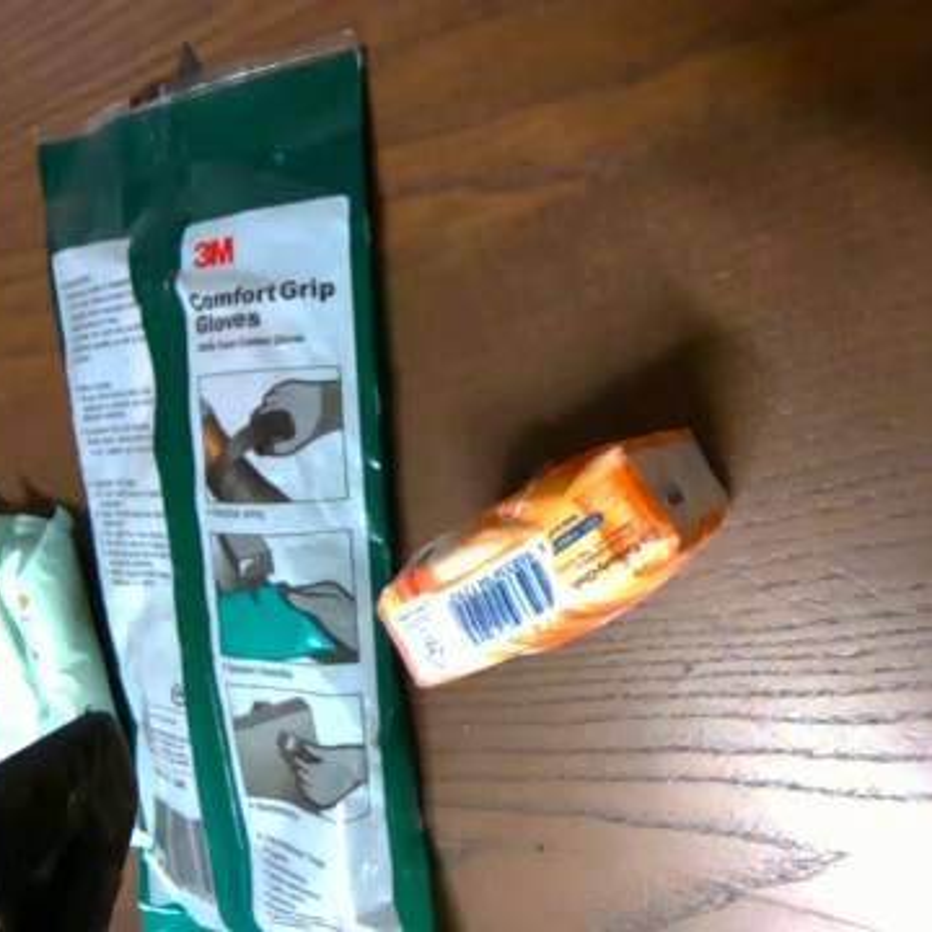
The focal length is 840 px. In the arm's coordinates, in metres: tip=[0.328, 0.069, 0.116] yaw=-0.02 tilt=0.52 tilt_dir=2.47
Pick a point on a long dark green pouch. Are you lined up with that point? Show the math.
Long dark green pouch: pixel (208, 182)
Where the gripper would land: (748, 546)
Gap right in the picture ≈ -0.162 m
Gap up in the picture ≈ 0.098 m
Picture right, in the arm's axes = (cos(yaw), sin(yaw)) = (cos(-0.02), sin(-0.02)) = (1.000, -0.020)
Picture up, in the arm's axes = (-sin(yaw), cos(yaw)) = (0.020, 1.000)
Move = gap right × picture right + gap up × picture up = -0.162 × (1.000, -0.020) + 0.098 × (0.020, 1.000) = (-0.160, 0.101) m
Goal = tip + move = (0.328, 0.069) + (-0.160, 0.101) = (0.168, 0.170) m
Distance to move = √((-0.160)² + 0.101²) = 0.189 m
Lined up (within 0.02 m)? 0.189 ≥ 0.02, so no
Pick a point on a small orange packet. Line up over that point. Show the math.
Small orange packet: pixel (563, 555)
Where the gripper would land: (748, 546)
Gap right in the picture ≈ -0.028 m
Gap up in the picture ≈ 0.005 m
Picture right, in the arm's axes = (cos(yaw), sin(yaw)) = (cos(-0.02), sin(-0.02)) = (1.000, -0.020)
Picture up, in the arm's axes = (-sin(yaw), cos(yaw)) = (0.020, 1.000)
Move = gap right × picture right + gap up × picture up = -0.028 × (1.000, -0.020) + 0.005 × (0.020, 1.000) = (-0.028, 0.006) m
Goal = tip + move = (0.328, 0.069) + (-0.028, 0.006) = (0.300, 0.075) m
Distance to move = √((-0.028)² + 0.006²) = 0.029 m
Lined up before moving (within 0.02 m)? 0.029 ≥ 0.02, so no
